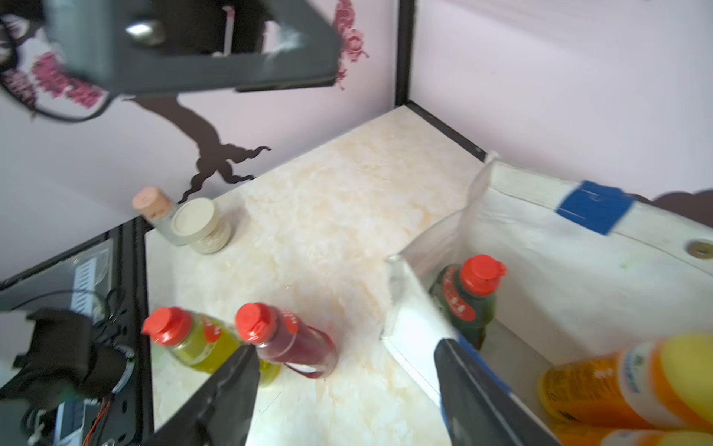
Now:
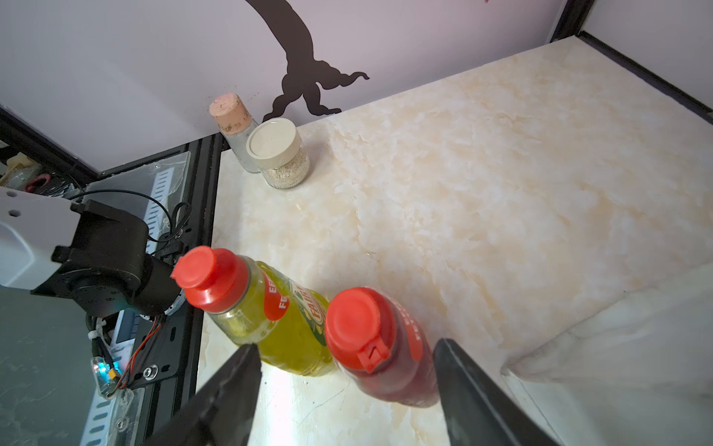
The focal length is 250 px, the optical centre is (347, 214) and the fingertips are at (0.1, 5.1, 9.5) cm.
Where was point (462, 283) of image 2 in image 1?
[352, 289]
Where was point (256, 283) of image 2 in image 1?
[197, 323]
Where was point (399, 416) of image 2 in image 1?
[321, 393]
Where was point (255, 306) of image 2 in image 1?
[199, 337]
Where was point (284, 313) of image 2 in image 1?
[219, 336]
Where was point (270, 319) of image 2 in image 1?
[210, 342]
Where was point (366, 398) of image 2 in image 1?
[297, 390]
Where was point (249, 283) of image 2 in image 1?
[193, 323]
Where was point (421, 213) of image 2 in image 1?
[321, 247]
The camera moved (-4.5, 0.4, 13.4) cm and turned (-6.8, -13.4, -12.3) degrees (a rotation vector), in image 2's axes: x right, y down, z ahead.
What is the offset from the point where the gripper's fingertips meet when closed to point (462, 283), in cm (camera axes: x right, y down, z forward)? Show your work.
In image 1: (352, 289)
Lens distortion: small
With the camera's turn undone = (352, 289) rotated by (6.8, 13.4, 12.3) degrees = (397, 265)
Disparity in x = 397 - 462 = -65 px
Pixels from centre = 397 - 347 = 50 px
Depth = (focal length * move right - pixels from centre * move ahead) / disparity = (250 * (-4.5) - 50 * 13.4) / (-65) = (-1125 - 670) / (-65) = -1795 / (-65) = 27.6 cm
Right of the camera ~ 12.8 cm
Down from the camera ~ 7.1 cm
Offset = (right, down, depth) - fingertips = (12.8, 7.1, 27.6) - (0.1, 5.1, 9.5) = (12.7, 2.0, 18.1) cm
Would closing now pinch that exact spot? no
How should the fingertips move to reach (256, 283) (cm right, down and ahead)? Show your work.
In image 1: (197, 323)
Lens distortion: small, but non-square pixels can throw off triangulation
Estimated depth ~ 14.1 cm
Right of the camera ~ -5.2 cm
Down from the camera ~ 3.6 cm
Offset = (right, down, depth) - fingertips = (-5.2, 3.6, 14.1) - (0.1, 5.1, 9.5) = (-5.3, -1.5, 4.6) cm
Would closing now pinch that exact spot? no
